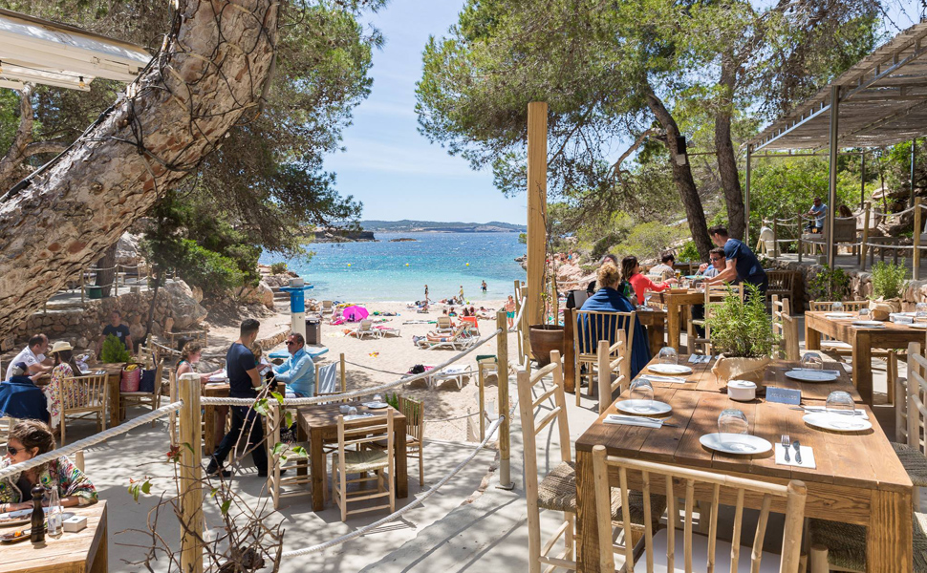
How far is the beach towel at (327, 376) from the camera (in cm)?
723.8
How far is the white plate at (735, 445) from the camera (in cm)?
207.4
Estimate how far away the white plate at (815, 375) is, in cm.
304.7
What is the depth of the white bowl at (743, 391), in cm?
267.8
